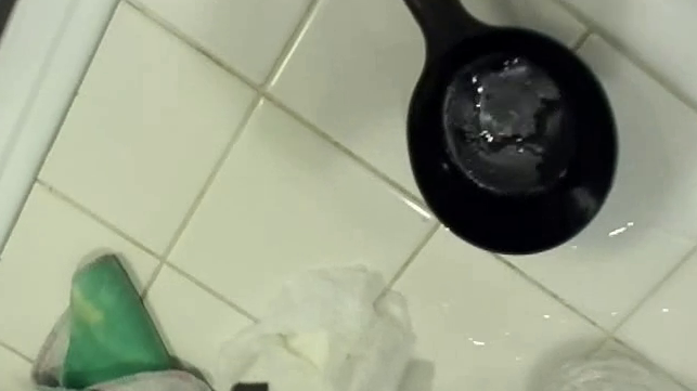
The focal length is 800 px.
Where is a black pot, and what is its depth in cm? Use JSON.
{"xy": [510, 115], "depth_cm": 37.3}
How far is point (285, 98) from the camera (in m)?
0.400
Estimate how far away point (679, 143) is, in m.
0.381
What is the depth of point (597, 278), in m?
0.419
